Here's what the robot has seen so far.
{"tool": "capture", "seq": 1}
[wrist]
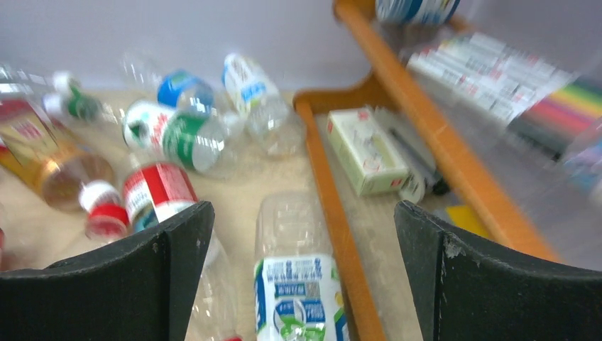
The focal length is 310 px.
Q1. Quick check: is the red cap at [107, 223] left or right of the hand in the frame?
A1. Left

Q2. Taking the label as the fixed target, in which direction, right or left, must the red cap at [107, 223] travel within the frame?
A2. Right

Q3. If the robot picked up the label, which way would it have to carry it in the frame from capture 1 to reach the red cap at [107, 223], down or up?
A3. Up

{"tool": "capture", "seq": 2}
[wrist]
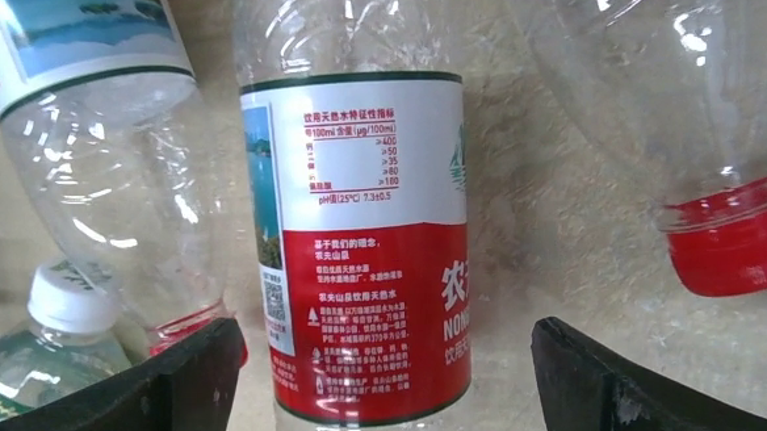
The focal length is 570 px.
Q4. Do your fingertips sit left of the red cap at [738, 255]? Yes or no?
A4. Yes

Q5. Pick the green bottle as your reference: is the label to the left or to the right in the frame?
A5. Right

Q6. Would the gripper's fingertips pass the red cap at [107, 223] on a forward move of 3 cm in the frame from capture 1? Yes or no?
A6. No

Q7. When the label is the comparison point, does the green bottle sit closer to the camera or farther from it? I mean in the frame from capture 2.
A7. Farther

